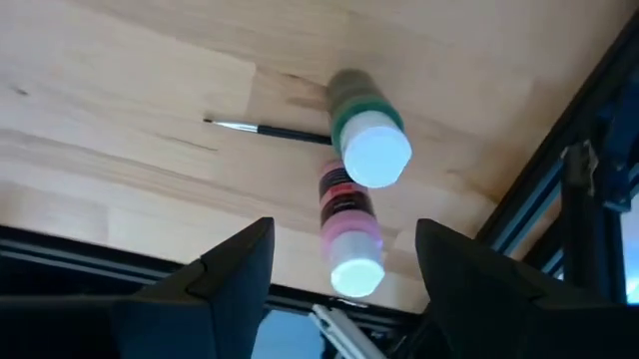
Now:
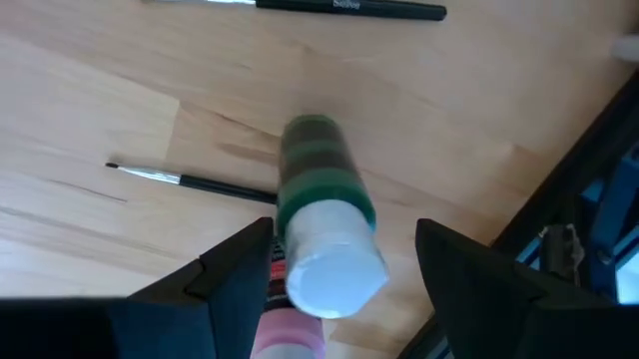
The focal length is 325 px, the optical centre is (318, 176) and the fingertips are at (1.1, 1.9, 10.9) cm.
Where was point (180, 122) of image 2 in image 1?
[256, 82]
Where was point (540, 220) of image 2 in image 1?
[561, 145]
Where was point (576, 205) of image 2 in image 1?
[591, 125]
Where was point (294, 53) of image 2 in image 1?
[341, 18]
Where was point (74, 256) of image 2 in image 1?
[179, 199]
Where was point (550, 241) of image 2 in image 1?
[570, 159]
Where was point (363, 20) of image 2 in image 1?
out of view
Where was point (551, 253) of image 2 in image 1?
[571, 169]
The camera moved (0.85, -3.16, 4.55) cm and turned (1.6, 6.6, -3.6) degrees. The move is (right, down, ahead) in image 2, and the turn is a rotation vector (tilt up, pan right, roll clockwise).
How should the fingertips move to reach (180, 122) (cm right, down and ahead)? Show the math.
Same point in image 1: (256, 82)
Lens distortion: small
With the camera's turn undone = (256, 82) rotated by (-1.6, -6.6, 3.6) degrees = (223, 84)
Parallax in x = 223 - 180 = 43 px
Pixels from centre = 223 - 318 = -95 px
Depth = (focal length * move right - pixels from centre * move ahead) / parallax = (325 * 0.85 - (-95) * 4.55) / 43 = (276.25 - (-432.25)) / 43 = 708.5 / 43 = 16.5 cm
Right of the camera = (x - centre x) * depth / focal length = (180 - 318) * 16.5 / 325 = -7.0 cm
Down from the camera = (y - centre y) * depth / focal length = (122 - 176) * 16.5 / 325 = -2.7 cm
From the fingertips = (right, down, depth) - fingertips = (-7.0, -2.7, 16.5) - (1.1, 1.9, 10.9) = (-8.1, -4.6, 5.6) cm
If I closed now, would that point be between the fingertips? no
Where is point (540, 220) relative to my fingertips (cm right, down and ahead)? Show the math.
Same point in image 1: (561, 145)
Lens distortion: small
With the camera's turn undone = (561, 145) rotated by (-1.6, -6.6, 3.6) degrees = (508, 169)
Parallax in y = 169 - 220 = -51 px
Pixels from centre = 169 - 176 = -7 px
Depth = (focal length * move down - pixels from centre * move ahead) / parallax = (325 * (-3.16) - (-7) * 4.55) / (-51) = (-1027 - (-31.85)) / (-51) = -995.15 / (-51) = 19.5 cm
Right of the camera: about 13.5 cm
Down from the camera: about 2.7 cm
From the fingertips = (right, down, depth) - fingertips = (13.5, 2.7, 19.5) - (1.1, 1.9, 10.9) = (12.4, 0.8, 8.6) cm
If I closed now, would that point be between the fingertips? no
